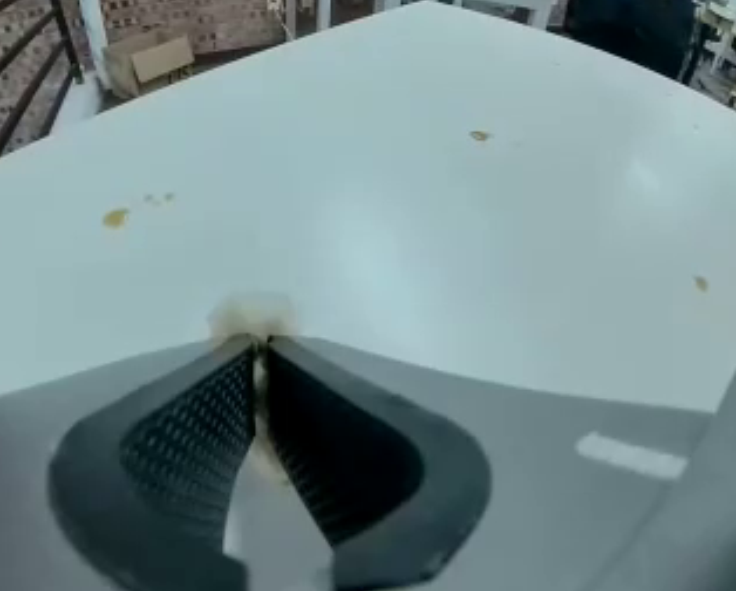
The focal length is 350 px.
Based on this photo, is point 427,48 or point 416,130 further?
point 427,48

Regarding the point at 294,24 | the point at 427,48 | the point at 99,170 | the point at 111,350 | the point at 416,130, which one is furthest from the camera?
the point at 294,24

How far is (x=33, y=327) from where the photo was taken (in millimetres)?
107

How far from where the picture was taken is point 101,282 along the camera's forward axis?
12.5cm

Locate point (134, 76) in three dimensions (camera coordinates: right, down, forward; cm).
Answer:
(-118.8, -108.4, 131.9)

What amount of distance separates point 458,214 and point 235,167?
4.77 inches

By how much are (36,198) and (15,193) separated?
0.062 feet

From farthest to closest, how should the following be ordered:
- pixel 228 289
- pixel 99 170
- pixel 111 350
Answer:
pixel 99 170 > pixel 228 289 > pixel 111 350

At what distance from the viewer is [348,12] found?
1.940m

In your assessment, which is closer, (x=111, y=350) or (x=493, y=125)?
(x=111, y=350)

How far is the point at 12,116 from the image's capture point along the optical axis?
2.231ft

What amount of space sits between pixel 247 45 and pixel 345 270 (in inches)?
99.54

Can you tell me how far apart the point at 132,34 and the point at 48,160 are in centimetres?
230.6

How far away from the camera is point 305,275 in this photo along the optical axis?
0.147 metres

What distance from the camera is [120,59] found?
4.131 ft

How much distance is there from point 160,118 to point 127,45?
6.798 feet

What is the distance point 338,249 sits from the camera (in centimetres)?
15.7

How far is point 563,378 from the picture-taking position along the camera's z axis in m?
0.140

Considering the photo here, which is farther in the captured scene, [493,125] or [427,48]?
[427,48]

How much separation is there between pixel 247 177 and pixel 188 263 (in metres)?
0.063

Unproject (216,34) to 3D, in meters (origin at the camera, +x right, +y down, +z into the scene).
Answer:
(-0.930, -1.670, 1.727)

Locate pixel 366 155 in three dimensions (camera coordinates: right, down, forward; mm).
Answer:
(2, -79, 198)

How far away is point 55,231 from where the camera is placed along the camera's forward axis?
13.1cm
